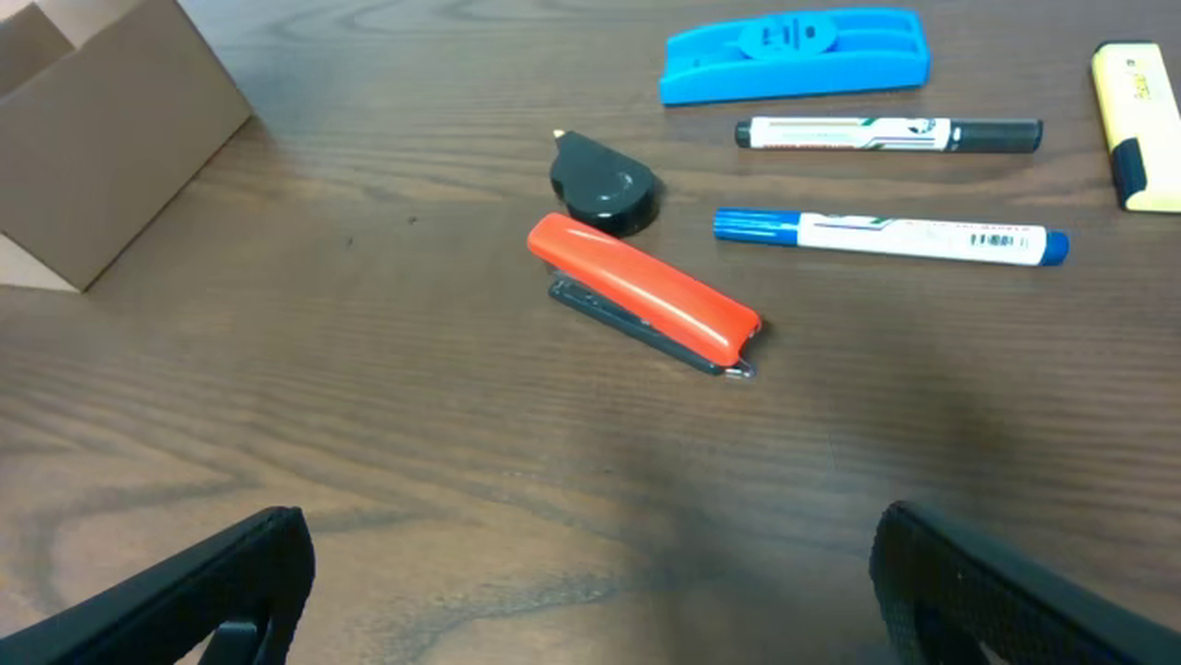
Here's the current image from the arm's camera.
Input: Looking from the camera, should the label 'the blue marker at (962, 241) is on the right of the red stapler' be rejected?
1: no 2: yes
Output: 1
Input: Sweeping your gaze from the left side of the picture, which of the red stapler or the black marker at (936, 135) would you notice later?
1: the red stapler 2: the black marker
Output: 2
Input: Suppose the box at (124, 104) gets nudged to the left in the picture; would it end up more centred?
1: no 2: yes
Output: 1
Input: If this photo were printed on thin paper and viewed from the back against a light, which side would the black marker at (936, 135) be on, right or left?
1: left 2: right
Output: 1
